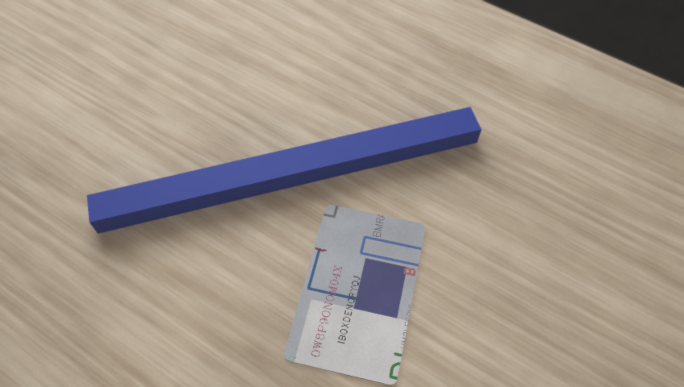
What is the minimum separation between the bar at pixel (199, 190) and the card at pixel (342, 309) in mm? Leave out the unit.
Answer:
17
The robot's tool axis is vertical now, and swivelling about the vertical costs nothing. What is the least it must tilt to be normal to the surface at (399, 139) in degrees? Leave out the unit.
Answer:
0
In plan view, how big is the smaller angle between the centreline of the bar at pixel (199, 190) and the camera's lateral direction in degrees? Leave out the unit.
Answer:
16
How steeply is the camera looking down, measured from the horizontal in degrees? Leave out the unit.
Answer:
60
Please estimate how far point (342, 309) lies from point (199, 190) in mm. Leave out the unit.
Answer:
96
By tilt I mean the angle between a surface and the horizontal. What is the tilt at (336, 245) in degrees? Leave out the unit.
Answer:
0
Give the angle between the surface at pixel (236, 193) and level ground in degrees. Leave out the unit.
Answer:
90
